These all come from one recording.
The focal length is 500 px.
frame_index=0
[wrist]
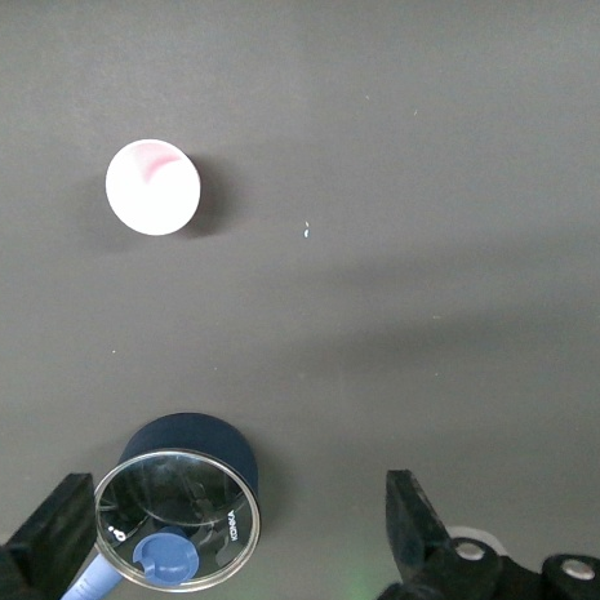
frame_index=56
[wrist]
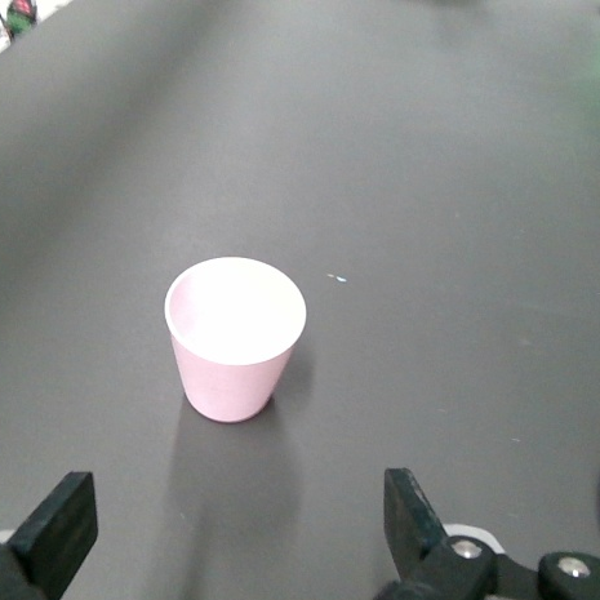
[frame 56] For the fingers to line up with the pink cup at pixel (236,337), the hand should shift 0.014 m to the left.
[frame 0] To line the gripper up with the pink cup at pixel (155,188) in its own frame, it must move 0.153 m up.
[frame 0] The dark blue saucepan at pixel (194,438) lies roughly 0.355 m from the fingertips.
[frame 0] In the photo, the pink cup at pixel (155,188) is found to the left of the gripper.
